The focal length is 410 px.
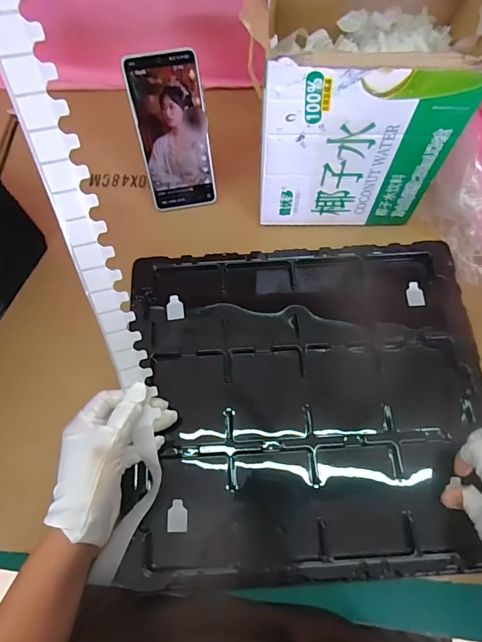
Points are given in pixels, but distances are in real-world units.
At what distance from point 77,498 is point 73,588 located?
0.237ft

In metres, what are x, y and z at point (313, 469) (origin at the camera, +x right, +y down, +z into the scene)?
(0.072, 0.146, 0.400)

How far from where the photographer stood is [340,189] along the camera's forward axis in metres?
0.44

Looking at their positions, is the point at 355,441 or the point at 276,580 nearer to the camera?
the point at 276,580

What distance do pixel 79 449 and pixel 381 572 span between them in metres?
0.28

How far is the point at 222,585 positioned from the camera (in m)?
0.36

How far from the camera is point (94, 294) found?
0.33 meters

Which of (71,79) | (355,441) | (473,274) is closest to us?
(355,441)

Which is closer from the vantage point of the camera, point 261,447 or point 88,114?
point 261,447

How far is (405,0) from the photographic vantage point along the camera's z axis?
0.39 m

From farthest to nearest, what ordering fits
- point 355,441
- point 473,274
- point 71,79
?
point 71,79 → point 473,274 → point 355,441

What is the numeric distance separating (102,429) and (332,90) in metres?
0.34

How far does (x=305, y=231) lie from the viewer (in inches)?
19.59

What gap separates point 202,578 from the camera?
0.37 metres

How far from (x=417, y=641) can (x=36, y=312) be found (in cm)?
53.6

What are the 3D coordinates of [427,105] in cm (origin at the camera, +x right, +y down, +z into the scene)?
(15.8, -18.2, 34.4)

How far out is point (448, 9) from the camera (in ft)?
1.30

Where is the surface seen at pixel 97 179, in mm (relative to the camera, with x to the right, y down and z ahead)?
(-186, -184, 526)

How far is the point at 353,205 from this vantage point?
0.47 m

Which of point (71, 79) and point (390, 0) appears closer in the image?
point (390, 0)

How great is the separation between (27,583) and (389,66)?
483 millimetres

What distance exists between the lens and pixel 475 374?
425 mm

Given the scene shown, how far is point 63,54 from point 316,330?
44.6 cm
